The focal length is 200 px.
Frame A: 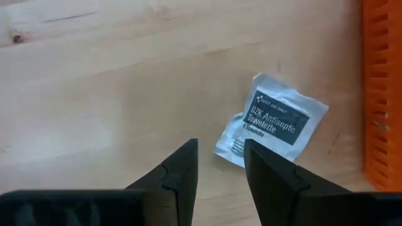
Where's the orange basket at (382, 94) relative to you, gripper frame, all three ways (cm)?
Right 8.7 centimetres; up 2.9 centimetres; forward 1.0 centimetres
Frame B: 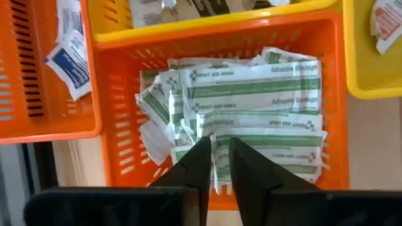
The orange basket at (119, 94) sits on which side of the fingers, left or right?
Left
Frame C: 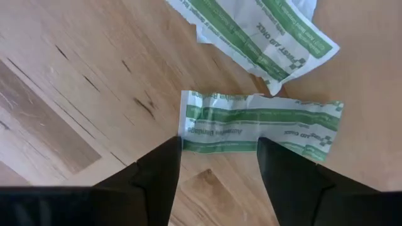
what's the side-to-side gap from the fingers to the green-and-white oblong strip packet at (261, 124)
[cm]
Right 2.1 centimetres
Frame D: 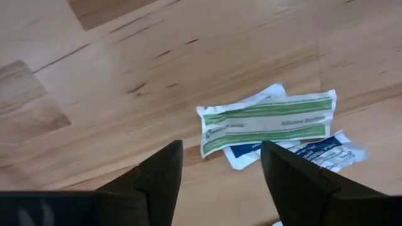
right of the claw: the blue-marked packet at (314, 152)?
Yep
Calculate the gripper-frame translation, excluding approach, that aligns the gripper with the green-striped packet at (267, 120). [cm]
Right 3.2 centimetres; up 0.6 centimetres
